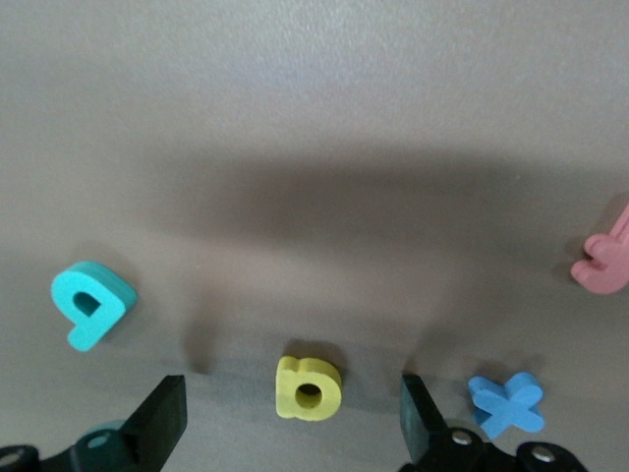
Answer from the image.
1. How far away does pixel 200,379 sit from the point where this was shot? (Unit: inches)
Roughly 6.0 in from the viewpoint.
2. Is pixel 92,380 less than 10 in out from the lens?
yes
3. quick q: pixel 362,98 farther from cam than pixel 137,291?
no
4. How much is the distance from pixel 137,291 to pixel 185,316? (Unit: inches)
Close to 0.8 in.
5. Check whether the distance from the camera to pixel 83,128 is below 9 in.
yes
6. Please determine whether pixel 185,316 is closer to the camera than pixel 89,135.
no
